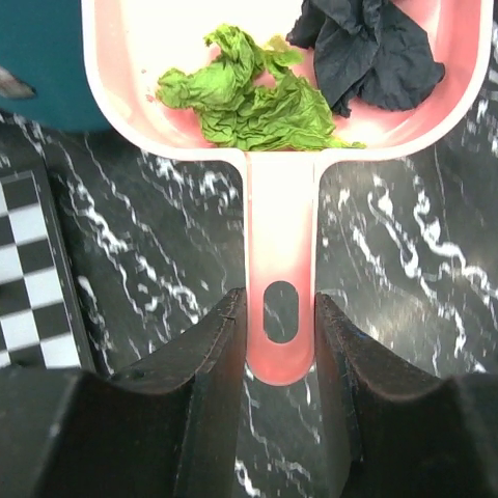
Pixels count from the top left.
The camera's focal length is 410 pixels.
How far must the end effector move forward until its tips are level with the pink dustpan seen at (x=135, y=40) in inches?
About 3.1 inches
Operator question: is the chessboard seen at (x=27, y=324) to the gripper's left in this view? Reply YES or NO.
YES
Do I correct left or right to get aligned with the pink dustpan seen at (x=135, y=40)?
Left
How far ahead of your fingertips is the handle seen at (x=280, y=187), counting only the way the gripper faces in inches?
About 0.8 inches
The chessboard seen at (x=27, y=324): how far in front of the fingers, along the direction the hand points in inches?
About 5.3 inches
